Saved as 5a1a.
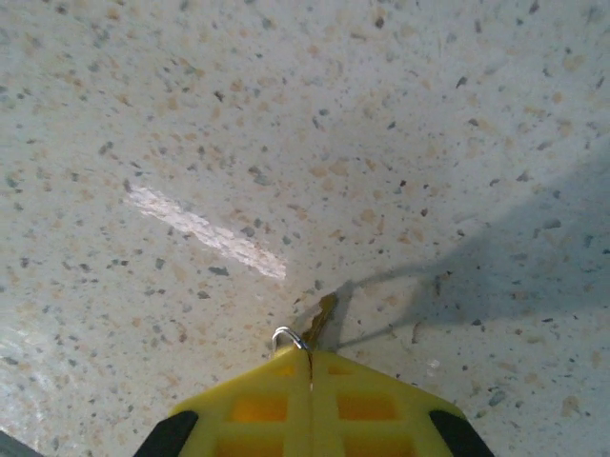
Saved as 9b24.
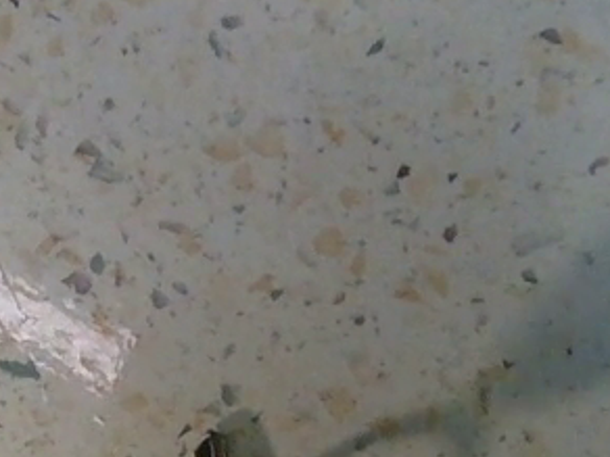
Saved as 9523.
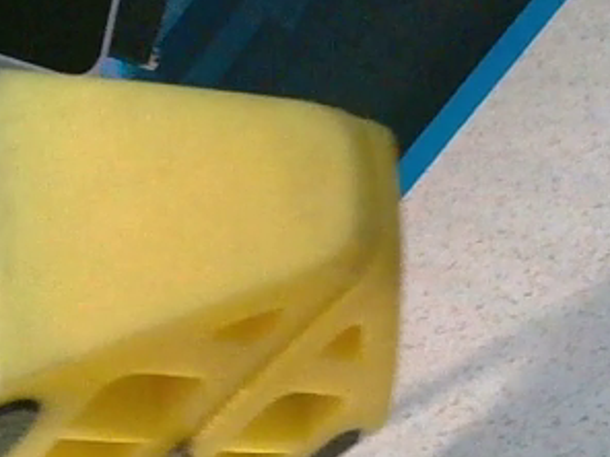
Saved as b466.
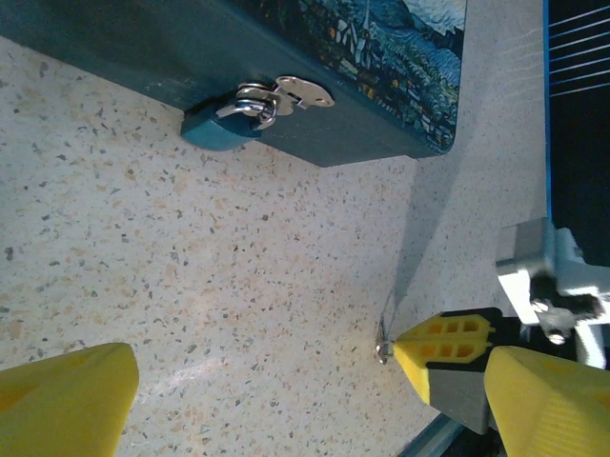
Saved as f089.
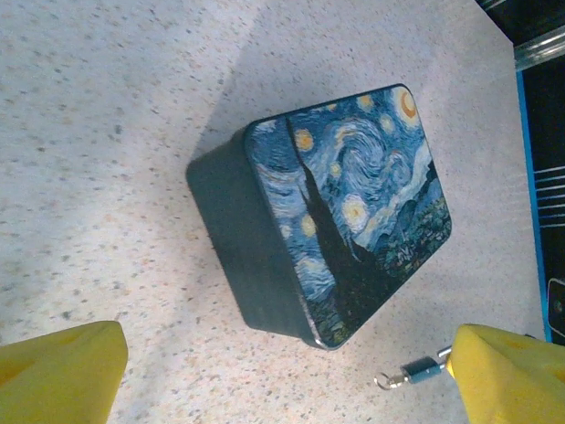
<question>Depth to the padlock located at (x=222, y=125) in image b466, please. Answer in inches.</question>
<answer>5.6in</answer>
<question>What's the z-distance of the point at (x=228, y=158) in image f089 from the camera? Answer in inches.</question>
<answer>7.3in</answer>
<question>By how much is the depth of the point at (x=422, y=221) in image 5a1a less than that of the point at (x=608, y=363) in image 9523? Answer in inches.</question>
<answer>12.0in</answer>
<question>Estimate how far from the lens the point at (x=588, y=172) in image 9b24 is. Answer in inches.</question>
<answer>3.5in</answer>
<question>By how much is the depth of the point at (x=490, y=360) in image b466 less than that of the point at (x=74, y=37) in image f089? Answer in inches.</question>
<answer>4.2in</answer>
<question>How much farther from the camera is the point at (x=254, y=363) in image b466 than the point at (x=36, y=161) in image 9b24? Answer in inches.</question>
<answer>3.5in</answer>
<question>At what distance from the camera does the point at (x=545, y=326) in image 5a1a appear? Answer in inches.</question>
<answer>3.5in</answer>
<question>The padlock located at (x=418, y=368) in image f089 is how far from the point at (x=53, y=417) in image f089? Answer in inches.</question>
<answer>10.5in</answer>
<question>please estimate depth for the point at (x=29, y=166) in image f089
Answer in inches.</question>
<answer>7.0in</answer>
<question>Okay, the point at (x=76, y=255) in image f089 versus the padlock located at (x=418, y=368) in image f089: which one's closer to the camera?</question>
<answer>the point at (x=76, y=255) in image f089</answer>
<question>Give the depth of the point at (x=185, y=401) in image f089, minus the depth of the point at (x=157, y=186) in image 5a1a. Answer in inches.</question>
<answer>4.4in</answer>
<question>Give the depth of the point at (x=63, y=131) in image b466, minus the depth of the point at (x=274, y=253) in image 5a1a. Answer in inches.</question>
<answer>1.2in</answer>
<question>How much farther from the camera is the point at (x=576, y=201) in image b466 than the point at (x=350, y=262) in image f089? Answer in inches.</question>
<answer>15.1in</answer>
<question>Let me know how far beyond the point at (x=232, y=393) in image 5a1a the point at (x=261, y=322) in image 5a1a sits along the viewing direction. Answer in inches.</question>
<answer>1.3in</answer>
